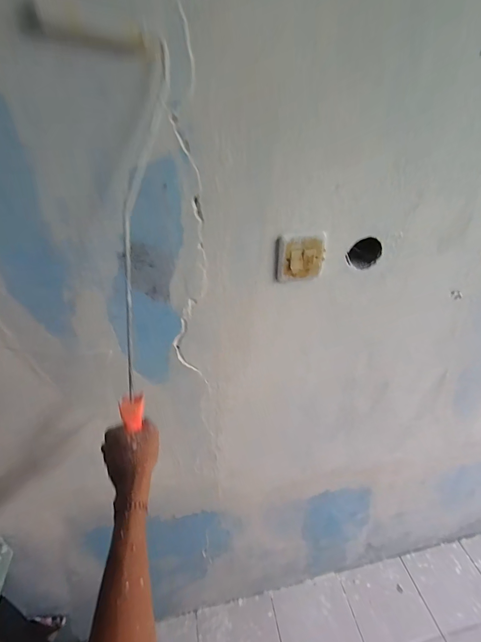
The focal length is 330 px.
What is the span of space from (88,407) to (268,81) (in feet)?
2.009

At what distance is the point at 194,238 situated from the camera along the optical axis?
507 mm

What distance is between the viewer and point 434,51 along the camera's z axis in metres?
0.431

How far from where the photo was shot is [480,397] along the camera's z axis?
3.322ft

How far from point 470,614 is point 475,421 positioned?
80.4 cm

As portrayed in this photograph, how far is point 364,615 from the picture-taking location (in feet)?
4.058

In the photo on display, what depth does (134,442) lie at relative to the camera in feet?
1.496

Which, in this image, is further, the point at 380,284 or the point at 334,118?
the point at 380,284

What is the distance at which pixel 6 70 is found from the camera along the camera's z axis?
0.358 meters

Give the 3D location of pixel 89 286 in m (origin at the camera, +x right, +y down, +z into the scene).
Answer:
(-0.237, -0.054, 0.512)

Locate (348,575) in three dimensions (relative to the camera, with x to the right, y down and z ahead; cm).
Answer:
(43.8, 104.0, 133.9)

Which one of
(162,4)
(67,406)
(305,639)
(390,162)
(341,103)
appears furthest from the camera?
(305,639)

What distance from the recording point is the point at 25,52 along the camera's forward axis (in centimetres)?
35.3

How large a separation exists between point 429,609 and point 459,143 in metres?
1.597

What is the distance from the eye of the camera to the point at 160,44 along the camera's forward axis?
0.366 metres

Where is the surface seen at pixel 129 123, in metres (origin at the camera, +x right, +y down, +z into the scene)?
(-0.140, -0.248, 0.410)

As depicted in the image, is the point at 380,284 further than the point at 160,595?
No

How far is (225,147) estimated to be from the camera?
44.9 cm

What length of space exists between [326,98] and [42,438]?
769 mm

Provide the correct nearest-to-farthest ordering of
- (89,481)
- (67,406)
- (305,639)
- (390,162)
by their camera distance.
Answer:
1. (390,162)
2. (67,406)
3. (89,481)
4. (305,639)

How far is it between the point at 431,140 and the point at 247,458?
0.764 metres

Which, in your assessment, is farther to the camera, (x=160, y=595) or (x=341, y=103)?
(x=160, y=595)

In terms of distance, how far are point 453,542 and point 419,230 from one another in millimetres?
1530
